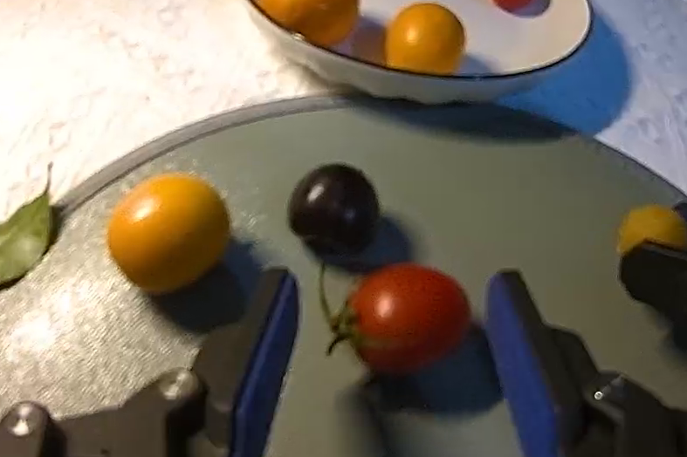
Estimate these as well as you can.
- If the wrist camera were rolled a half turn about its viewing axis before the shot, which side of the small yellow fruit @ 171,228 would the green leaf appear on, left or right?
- right
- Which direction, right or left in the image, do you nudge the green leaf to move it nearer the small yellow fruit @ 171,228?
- right
